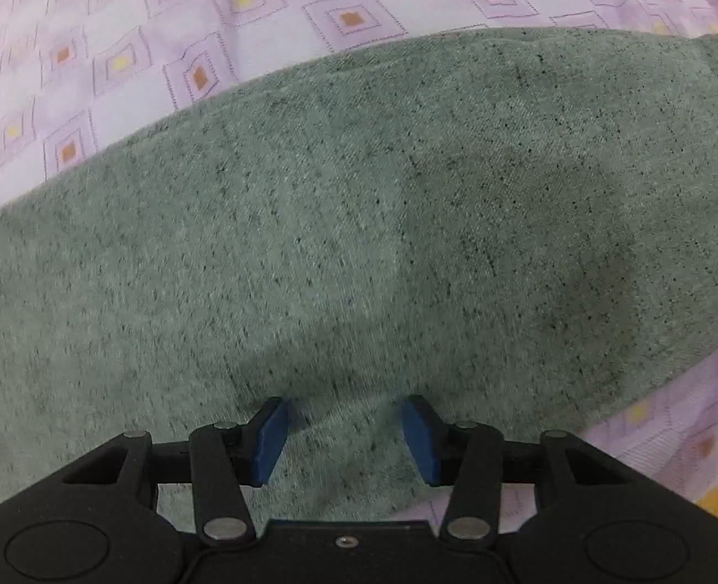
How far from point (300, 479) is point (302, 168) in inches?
4.16

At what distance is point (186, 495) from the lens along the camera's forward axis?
13.0 centimetres

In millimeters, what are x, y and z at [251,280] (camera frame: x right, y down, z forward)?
(-35, -4, 132)

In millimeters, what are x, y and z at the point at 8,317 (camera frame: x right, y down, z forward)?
(-160, 9, 138)

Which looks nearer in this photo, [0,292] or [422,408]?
[422,408]

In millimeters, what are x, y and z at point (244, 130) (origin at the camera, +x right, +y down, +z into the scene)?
(-40, -58, 135)

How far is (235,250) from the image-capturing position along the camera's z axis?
13.2 centimetres

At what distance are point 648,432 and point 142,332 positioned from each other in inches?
7.64

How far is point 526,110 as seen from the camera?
0.132m

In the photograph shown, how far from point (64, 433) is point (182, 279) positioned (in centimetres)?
8.8

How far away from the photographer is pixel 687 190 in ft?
0.410

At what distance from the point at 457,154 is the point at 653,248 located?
0.082 m

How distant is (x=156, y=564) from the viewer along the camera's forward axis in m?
0.045

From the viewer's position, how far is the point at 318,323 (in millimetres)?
130

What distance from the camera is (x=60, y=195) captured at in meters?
0.138

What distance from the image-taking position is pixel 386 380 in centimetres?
13.1

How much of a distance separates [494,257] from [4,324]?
209 millimetres

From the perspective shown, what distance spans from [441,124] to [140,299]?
12.2 cm

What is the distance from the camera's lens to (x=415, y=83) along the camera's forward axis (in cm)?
13.5
